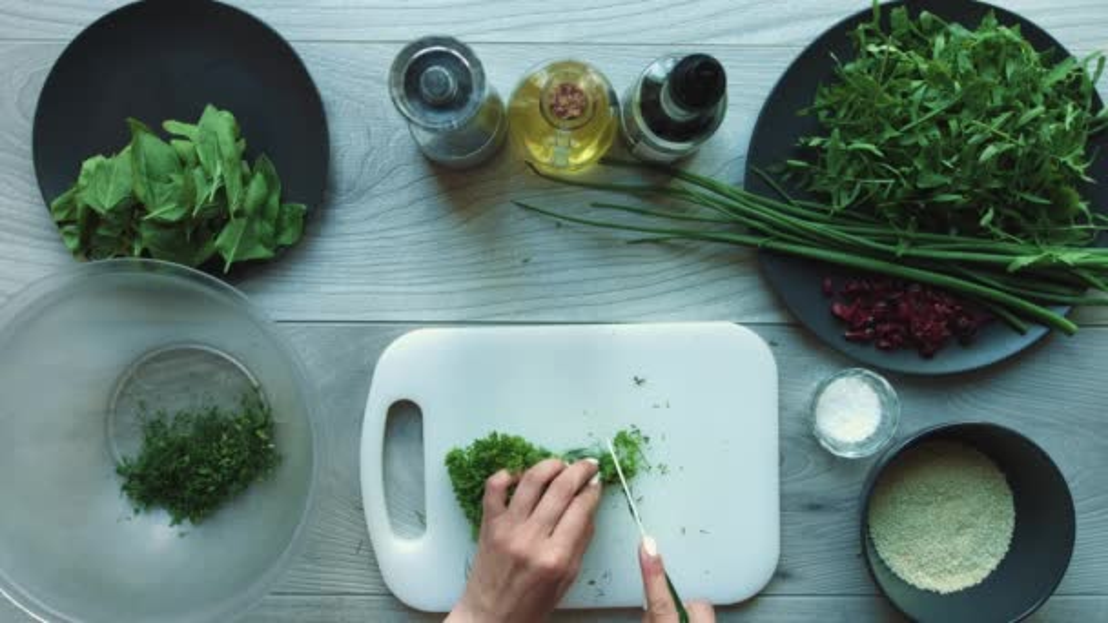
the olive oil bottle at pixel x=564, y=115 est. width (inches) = 2.8
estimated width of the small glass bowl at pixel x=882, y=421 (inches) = 2.4
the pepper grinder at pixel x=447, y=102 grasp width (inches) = 2.2
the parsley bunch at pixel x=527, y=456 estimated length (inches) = 5.3
